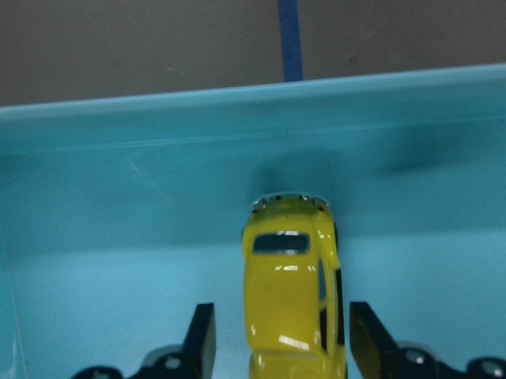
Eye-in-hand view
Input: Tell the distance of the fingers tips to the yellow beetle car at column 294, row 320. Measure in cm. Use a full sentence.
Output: The gap between the jaw tips and the yellow beetle car at column 294, row 320 is about 0.6 cm.
